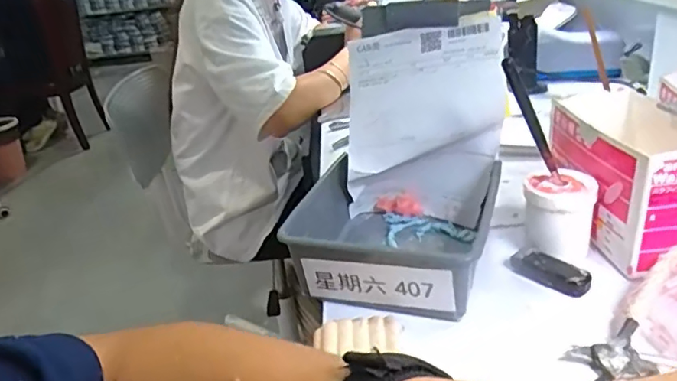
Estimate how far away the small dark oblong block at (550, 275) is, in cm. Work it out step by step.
Endpoints: (511, 256), (590, 288)
Real size ≈ 6.8 cm
Apparent size = √((590 − 511)² + (288 − 256)²) = 85 px
Focal length ≈ 550 px
Depth = focal length × real size ÷ apparent size = 550 × 6.8 ÷ 85 = 44.0 cm
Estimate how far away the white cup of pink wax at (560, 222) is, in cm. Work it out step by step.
Endpoints: (562, 168), (562, 260)
Real size ≈ 7.8 cm
Apparent size = 260 − 168 = 92 px
Depth = focal length × real size ÷ apparent size = 550 × 7.8 ÷ 92 = 46.6 cm
